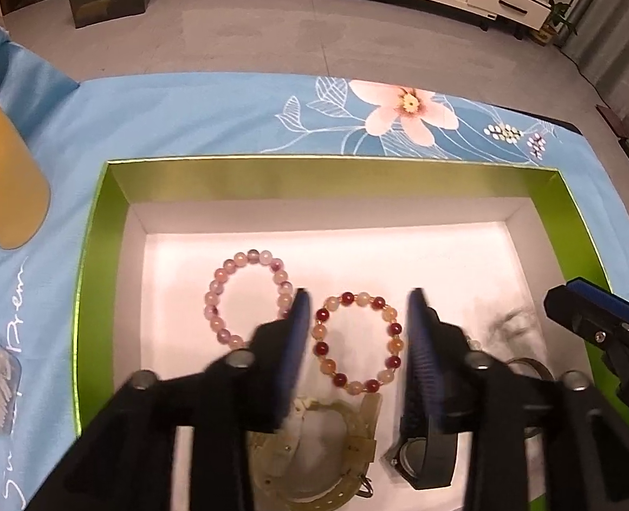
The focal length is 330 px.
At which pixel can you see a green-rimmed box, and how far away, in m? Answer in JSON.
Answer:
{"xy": [103, 215], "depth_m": 0.130}

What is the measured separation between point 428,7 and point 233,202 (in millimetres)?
1800

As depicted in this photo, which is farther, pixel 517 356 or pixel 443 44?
pixel 443 44

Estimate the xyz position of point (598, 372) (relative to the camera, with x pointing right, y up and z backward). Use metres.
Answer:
(0.177, -0.085, -0.146)

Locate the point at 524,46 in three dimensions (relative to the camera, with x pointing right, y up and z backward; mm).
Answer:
(1275, 1267, -1449)

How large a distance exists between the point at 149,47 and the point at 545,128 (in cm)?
121.9

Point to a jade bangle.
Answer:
(315,454)

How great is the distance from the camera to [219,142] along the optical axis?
0.232m

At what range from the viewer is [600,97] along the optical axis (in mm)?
1434

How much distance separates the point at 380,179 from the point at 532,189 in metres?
0.121

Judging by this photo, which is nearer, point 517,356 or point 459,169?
point 459,169

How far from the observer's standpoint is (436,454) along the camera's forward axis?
0.449 feet

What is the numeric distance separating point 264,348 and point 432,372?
0.151 feet

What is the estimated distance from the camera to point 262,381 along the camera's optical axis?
80 mm

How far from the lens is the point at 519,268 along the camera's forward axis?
223 millimetres

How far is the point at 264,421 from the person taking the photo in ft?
0.235

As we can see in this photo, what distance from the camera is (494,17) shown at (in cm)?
129.5

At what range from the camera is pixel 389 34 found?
3.807ft

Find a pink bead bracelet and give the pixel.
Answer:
[247,297]

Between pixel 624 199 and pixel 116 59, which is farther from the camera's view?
pixel 624 199
